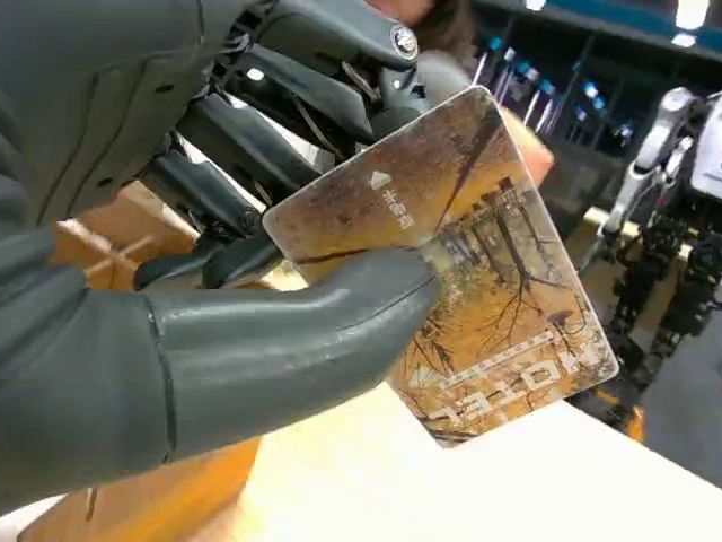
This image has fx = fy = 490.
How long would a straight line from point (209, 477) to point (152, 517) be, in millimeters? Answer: 31 millimeters
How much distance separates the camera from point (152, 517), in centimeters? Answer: 20.7 centimeters
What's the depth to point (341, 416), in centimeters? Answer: 39.4 centimeters
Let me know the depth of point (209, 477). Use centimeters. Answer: 23.4 centimeters
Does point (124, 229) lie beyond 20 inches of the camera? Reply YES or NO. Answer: NO
